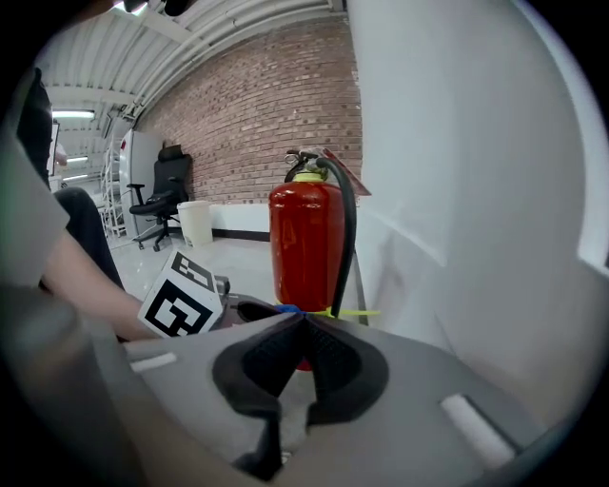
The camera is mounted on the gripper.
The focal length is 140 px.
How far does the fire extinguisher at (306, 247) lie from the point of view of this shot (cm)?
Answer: about 19.5cm
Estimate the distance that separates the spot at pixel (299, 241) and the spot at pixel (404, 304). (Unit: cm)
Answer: about 18.2cm
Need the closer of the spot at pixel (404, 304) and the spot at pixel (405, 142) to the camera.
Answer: the spot at pixel (404, 304)
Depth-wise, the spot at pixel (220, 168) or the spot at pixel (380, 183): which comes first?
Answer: the spot at pixel (380, 183)
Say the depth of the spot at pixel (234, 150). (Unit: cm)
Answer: about 115.6cm
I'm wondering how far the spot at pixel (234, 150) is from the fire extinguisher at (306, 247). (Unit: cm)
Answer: about 149.1cm
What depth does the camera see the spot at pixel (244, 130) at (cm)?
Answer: about 107.1cm
